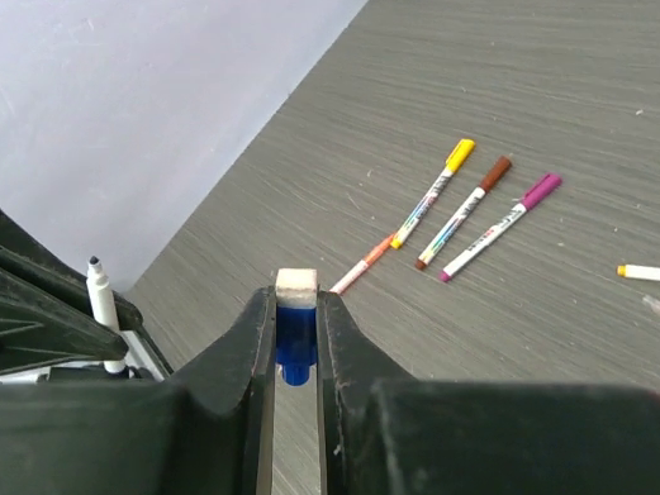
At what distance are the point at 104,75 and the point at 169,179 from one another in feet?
0.583

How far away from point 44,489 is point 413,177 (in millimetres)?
546

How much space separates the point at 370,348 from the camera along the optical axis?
0.098 metres

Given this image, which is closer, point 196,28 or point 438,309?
point 438,309

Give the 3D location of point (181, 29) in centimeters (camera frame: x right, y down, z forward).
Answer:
(-20.8, -30.7, 68.3)

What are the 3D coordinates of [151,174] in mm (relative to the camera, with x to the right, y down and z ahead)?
(-271, -111, 739)

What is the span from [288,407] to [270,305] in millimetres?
393

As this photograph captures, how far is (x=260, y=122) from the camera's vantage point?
82.4 cm

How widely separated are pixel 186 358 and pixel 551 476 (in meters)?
0.609

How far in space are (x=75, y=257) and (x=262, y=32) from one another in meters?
0.446

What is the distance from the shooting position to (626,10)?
52.3cm

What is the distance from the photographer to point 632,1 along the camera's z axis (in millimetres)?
524

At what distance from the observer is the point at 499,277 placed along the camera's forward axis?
0.448m

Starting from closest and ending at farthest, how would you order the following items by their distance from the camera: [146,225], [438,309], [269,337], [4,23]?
[269,337]
[438,309]
[4,23]
[146,225]

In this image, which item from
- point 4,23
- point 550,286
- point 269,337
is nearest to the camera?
point 269,337

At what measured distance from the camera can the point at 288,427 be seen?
0.480 meters

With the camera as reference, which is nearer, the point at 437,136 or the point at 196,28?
the point at 437,136

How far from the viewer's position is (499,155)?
51.4 centimetres

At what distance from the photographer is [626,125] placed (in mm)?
459

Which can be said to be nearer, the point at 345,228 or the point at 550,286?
the point at 550,286

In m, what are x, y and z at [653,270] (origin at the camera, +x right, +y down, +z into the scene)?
(0.242, 0.017, 0.383)

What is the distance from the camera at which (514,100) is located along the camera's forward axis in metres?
0.538

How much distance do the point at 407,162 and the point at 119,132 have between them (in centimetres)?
40.7
